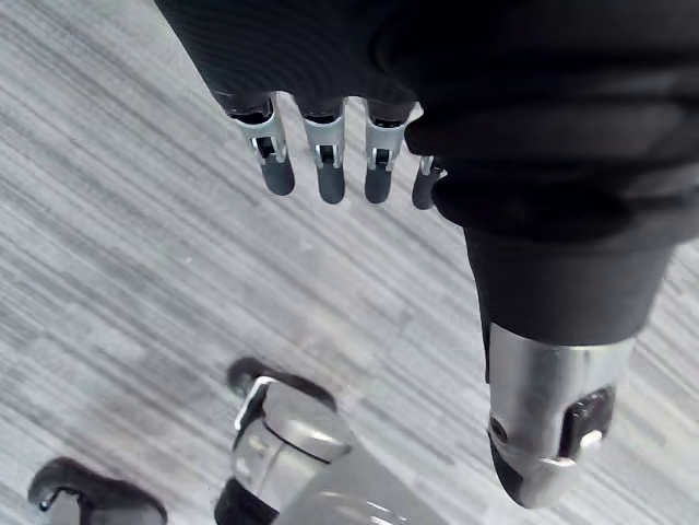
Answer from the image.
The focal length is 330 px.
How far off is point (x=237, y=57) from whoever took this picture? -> 3.1in.
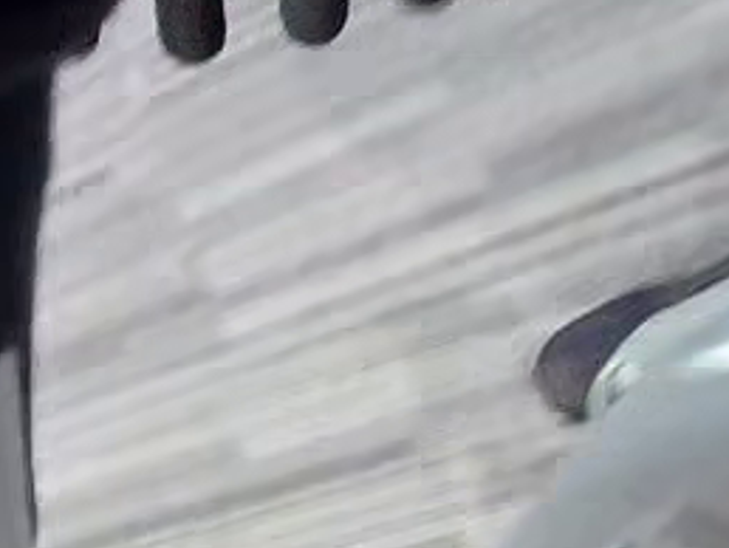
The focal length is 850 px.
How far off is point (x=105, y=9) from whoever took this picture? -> 2.8in.
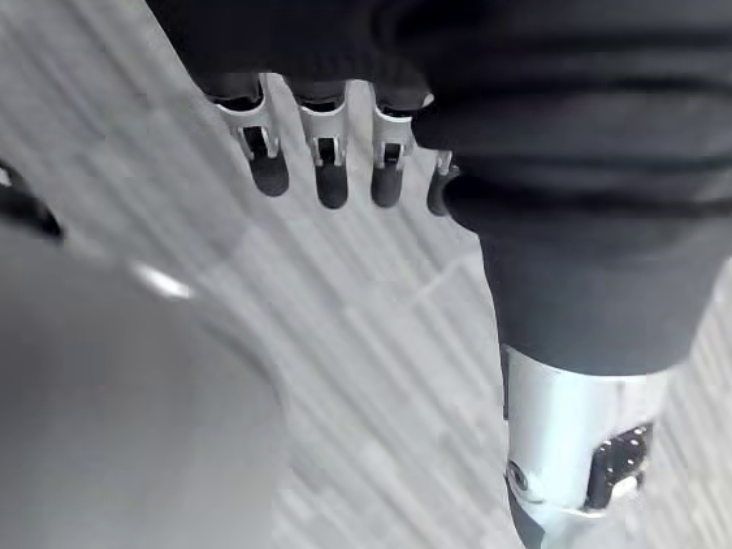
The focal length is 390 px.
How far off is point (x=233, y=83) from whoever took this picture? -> 4.4in.
